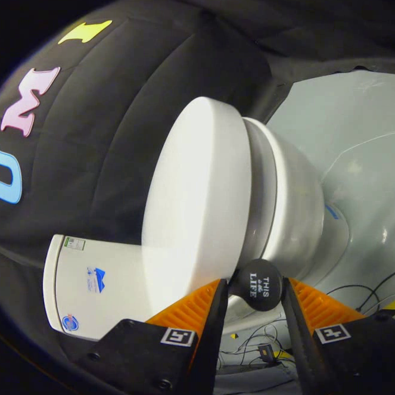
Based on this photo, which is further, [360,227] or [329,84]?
[329,84]

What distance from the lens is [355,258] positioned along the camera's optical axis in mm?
313

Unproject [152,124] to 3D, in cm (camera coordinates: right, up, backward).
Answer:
(-18.7, 30.9, -68.1)

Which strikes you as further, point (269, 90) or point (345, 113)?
point (269, 90)

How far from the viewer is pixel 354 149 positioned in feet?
1.225

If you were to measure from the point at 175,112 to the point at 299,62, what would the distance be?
58.0 cm

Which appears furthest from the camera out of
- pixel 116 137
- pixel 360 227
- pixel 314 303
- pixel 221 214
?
pixel 116 137

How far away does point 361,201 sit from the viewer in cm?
33.5

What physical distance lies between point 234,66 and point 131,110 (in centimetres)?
43.1

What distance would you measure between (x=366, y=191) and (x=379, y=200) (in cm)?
4.6

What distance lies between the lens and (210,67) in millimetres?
584

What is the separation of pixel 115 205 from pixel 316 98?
37.84 inches

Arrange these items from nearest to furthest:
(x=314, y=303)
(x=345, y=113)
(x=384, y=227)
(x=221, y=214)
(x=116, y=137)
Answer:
(x=314, y=303), (x=221, y=214), (x=384, y=227), (x=345, y=113), (x=116, y=137)

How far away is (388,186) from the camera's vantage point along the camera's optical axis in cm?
27.5

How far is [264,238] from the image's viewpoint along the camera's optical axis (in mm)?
139

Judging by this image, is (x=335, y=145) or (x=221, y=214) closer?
(x=221, y=214)

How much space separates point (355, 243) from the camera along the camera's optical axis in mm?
323

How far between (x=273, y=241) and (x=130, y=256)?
421mm

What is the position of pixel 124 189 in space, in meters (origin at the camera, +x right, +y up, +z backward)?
(-0.325, 0.042, -0.816)

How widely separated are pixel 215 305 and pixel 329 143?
22.65 inches

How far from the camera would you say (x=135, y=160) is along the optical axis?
0.755 metres

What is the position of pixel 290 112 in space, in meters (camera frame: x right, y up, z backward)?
(0.330, 0.383, -0.624)

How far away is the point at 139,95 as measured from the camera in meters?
0.600
